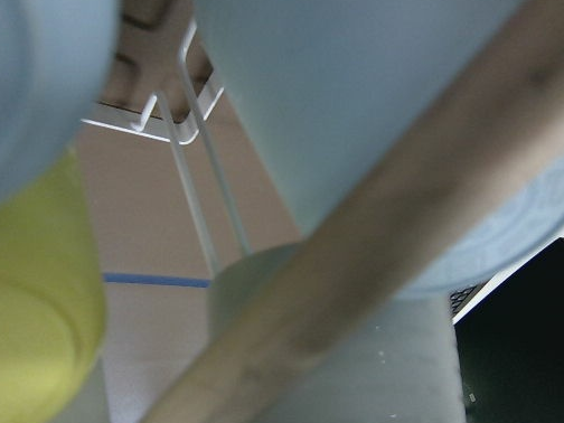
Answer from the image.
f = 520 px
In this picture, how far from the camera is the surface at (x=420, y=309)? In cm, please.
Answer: 12.1 cm
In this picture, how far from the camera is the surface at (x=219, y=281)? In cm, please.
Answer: 13.0 cm
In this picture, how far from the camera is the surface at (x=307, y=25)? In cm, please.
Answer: 10.1 cm
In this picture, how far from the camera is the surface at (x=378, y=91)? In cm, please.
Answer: 9.0 cm
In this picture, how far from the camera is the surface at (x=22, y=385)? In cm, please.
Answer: 8.5 cm
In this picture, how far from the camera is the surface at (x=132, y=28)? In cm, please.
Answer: 21.3 cm
